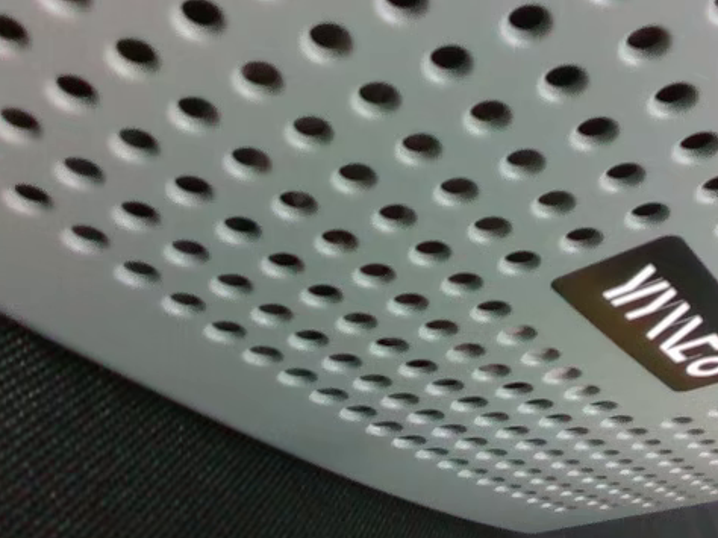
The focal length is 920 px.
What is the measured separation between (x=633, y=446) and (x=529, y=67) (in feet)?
0.417

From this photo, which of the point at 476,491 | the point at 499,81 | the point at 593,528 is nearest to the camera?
the point at 499,81

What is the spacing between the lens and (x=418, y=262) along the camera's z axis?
13.8 centimetres

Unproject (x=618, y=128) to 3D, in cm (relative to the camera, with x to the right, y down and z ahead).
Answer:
(3.3, -1.8, 11.6)

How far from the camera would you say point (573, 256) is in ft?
0.452

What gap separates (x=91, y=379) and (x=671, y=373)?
109mm

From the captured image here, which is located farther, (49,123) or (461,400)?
(461,400)

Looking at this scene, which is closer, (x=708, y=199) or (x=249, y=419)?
(x=708, y=199)

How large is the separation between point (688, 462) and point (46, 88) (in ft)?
0.581

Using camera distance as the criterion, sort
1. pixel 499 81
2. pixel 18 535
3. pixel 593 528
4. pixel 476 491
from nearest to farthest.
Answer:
pixel 499 81
pixel 18 535
pixel 476 491
pixel 593 528

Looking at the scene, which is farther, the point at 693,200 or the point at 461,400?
the point at 461,400

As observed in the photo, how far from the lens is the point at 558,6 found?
3.98 inches

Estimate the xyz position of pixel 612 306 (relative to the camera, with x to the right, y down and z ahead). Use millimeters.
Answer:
(41, 6, 150)

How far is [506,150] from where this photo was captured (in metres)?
0.119

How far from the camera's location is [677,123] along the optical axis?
0.378 feet

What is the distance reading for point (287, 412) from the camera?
180mm

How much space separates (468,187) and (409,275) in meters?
0.019

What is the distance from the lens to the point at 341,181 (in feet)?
0.407

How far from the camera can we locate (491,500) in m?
0.239

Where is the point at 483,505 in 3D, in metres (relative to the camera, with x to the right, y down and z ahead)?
(0.033, 0.063, 0.244)

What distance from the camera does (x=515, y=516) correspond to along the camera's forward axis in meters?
0.259

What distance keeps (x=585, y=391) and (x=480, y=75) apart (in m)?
0.090

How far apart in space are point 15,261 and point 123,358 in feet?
0.102
